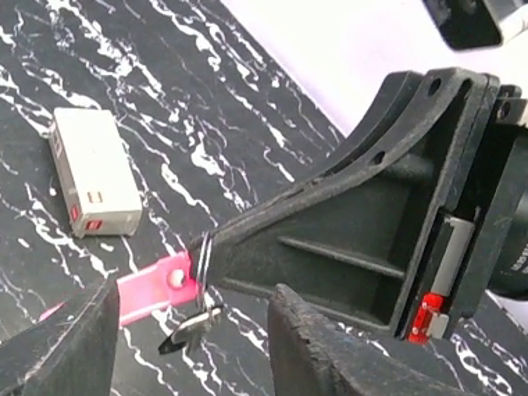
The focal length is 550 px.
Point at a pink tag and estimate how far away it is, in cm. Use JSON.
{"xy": [159, 286], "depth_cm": 21.6}
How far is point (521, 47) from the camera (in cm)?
59.5
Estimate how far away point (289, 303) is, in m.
0.127
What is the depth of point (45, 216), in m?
0.454
